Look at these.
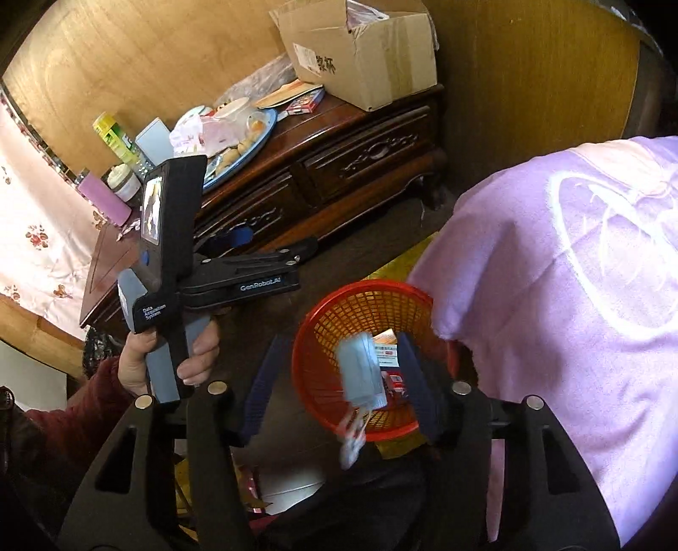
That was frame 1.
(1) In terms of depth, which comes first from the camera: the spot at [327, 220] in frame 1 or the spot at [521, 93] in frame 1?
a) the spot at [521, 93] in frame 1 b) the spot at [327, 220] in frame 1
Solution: a
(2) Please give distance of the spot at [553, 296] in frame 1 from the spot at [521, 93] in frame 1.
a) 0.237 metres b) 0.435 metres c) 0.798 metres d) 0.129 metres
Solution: b
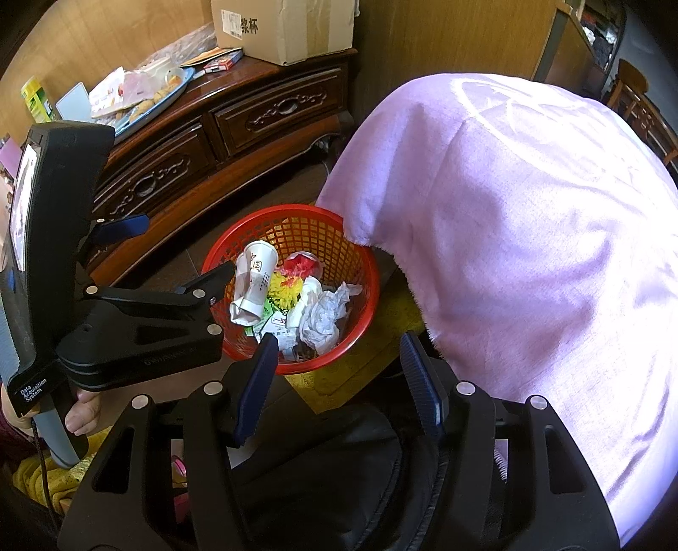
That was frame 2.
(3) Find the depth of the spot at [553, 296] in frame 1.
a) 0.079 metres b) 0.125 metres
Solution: b
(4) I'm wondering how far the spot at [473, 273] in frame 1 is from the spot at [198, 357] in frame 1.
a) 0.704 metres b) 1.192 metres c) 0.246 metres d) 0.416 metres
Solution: c
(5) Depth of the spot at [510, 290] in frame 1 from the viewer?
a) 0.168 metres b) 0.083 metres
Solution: a
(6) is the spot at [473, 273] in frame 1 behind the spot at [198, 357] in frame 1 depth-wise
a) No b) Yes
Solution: b
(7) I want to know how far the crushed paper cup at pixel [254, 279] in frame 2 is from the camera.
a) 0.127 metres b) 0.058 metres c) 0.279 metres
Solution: c
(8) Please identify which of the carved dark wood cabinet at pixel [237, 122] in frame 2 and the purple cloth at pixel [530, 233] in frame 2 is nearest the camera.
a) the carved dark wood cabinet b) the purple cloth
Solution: b
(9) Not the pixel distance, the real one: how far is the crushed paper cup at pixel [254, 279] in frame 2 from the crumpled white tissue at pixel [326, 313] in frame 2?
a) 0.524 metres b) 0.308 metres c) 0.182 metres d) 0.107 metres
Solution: d
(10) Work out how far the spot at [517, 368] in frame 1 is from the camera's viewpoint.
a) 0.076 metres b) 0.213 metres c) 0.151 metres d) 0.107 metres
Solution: c
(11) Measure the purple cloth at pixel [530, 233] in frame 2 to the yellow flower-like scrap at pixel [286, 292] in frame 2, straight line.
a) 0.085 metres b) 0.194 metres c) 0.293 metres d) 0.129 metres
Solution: c
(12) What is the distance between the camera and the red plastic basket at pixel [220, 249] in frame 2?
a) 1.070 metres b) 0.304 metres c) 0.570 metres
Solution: b
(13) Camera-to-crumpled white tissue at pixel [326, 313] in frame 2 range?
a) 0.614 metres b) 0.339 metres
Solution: b
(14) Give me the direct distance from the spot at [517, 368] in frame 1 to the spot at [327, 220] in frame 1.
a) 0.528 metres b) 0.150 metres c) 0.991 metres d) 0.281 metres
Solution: a
